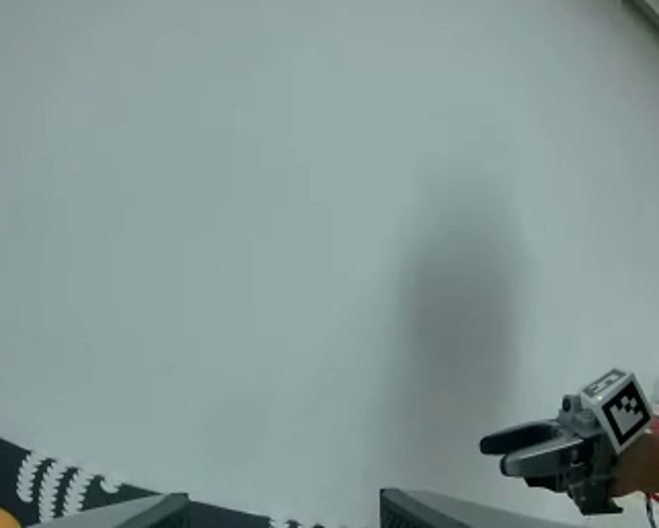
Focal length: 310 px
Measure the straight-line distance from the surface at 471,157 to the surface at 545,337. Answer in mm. Roughly 484 mm in a straight line.
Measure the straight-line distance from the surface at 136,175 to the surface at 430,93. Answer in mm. Roughly 684 mm in a straight line.
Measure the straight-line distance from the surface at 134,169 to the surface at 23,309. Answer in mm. Roughly 412 mm in a straight line.
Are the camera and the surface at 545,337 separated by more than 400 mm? yes
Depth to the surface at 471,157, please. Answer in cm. Maybe 73.0 cm.
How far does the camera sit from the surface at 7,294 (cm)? Roughly 50.0 cm.
